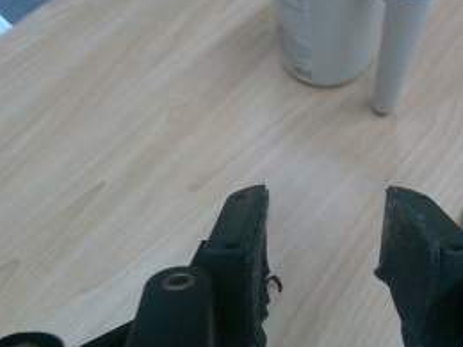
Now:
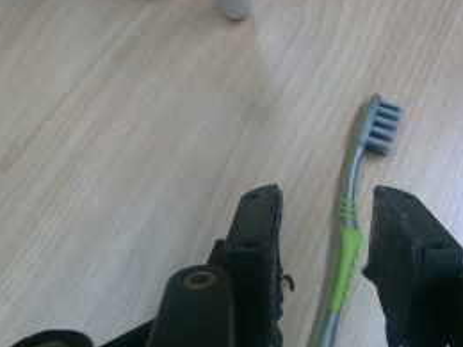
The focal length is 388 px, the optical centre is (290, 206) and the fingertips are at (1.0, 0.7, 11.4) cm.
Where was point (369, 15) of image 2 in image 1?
out of view
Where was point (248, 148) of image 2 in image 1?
[378, 210]
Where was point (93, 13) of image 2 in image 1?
[276, 93]
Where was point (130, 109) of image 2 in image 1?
[292, 165]
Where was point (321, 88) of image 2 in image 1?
[443, 174]
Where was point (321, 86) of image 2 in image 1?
[443, 173]
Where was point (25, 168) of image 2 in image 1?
[208, 192]
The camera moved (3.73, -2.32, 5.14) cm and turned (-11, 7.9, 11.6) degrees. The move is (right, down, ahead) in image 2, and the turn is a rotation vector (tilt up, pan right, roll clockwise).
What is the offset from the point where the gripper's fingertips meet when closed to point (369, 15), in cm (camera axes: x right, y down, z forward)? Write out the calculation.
In image 1: out of view, so can't triangulate
Estimated depth ≈ 21.0 cm
Right of the camera ≈ 4.3 cm
Down from the camera ≈ -10.5 cm
Offset = (right, down, depth) − fingertips = (4.3, -10.5, 21.0) − (1.0, 0.7, 11.4) = (3.3, -11.2, 9.6) cm
Between the fingers? no
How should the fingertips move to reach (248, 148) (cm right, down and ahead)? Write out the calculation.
In image 1: (378, 210)
Lens distortion: small
Without the rotation = (378, 210) rotated by (11, -7.9, -11.6) degrees = (316, 123)
Disparity in x = 316 − 248 = 68 px
Pixels from centre = 316 − 290 = 26 px
Depth = (focal length × move right − pixels from centre × move ahead) / disparity = (388 × 3.73 − 26 × 5.14) / 68 = (1447.24 − 133.64) / 68 = 1313.6 / 68 = 19.3 cm
Right of the camera = (x − centre x) × depth / focal length = (248 − 290) × 19.3 / 388 = -2.1 cm
Down from the camera = (y − centre y) × depth / focal length = (148 − 206) × 19.3 / 388 = -2.9 cm
Offset = (right, down, depth) − fingertips = (-2.1, -2.9, 19.3) − (1.0, 0.7, 11.4) = (-3.1, -3.6, 7.9) cm
Between the fingers? no
